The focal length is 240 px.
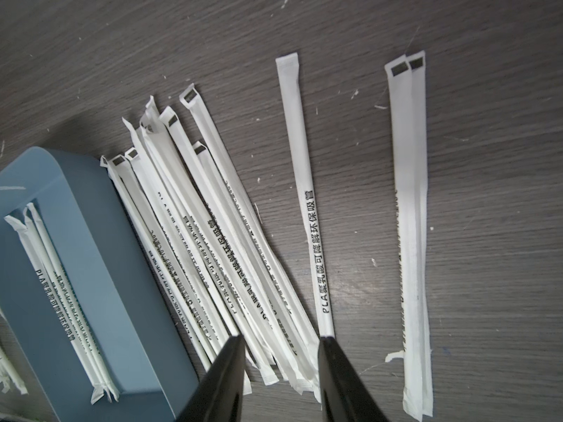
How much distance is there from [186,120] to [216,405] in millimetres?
185

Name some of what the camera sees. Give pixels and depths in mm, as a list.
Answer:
- lone straw (311, 233): 176 mm

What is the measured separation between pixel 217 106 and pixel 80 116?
0.155 meters

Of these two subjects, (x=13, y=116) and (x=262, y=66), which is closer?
(x=262, y=66)

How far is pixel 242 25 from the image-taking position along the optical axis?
0.166 m

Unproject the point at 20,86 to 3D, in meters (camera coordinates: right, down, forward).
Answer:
(-0.271, -0.121, 0.255)

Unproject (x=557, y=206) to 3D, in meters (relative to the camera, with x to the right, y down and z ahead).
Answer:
(0.155, -0.002, 0.128)

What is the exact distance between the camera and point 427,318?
0.165 metres

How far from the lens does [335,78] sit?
0.502 feet

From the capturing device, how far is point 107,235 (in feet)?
0.687

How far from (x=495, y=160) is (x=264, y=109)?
14.8 cm

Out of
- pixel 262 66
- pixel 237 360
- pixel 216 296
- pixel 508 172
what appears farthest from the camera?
pixel 216 296

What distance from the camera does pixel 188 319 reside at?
23.2 cm

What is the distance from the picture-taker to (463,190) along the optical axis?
141 millimetres

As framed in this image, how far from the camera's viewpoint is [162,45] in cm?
19.0

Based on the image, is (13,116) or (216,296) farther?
(13,116)

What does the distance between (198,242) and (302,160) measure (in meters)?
0.115

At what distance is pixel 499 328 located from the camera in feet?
0.494
